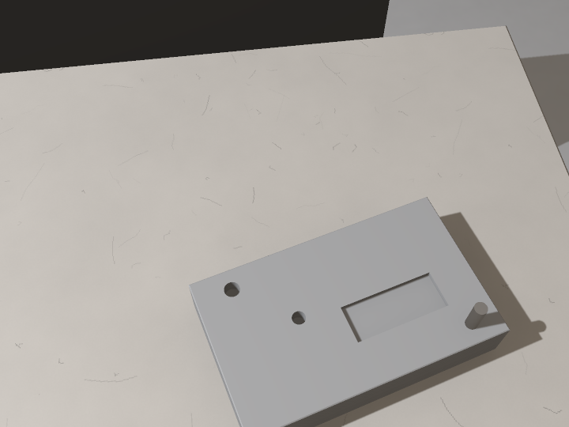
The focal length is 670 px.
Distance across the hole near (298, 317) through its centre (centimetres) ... 0.7
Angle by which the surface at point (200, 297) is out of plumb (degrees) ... 90
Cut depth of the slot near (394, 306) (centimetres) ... 0.3
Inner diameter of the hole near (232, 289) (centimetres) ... 0.8
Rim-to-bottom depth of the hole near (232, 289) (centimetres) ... 0.8
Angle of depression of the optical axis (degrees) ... 59
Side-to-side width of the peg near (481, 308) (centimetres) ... 0.7
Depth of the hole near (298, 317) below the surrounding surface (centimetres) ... 0.8
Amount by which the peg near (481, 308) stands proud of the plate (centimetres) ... 1.9
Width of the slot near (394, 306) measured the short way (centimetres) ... 2.0
